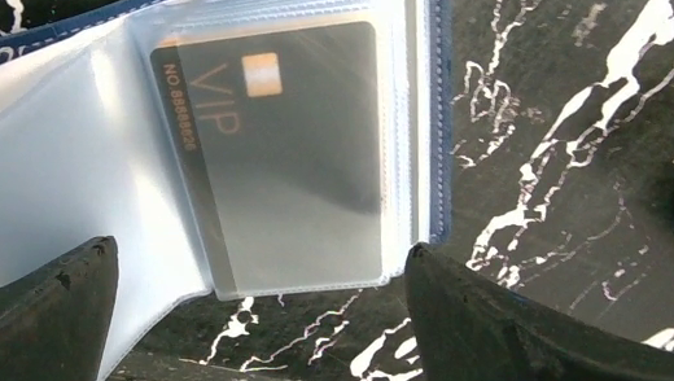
Nearer to camera: the open card holder at (52, 163), or the desk at (583, 27)?
Answer:
The open card holder.
Can you tell me which is farther away, pixel (349, 345) or pixel (574, 88)?
Answer:
Pixel (349, 345).
If I'm looking through this camera, how far away is pixel (373, 306)? Roughly is fine.
Answer:
23 cm.
How far off is pixel (477, 86) from whoever took this picture? Roughly is fine.
Answer:
18 cm.
I need to know which is nearer the camera, pixel (163, 109) or pixel (360, 206).
Answer:
Pixel (163, 109).
What is the direct line distance between the open card holder at (52, 163) and pixel (349, 345)? Roughly is fine.
Answer:
15 cm.
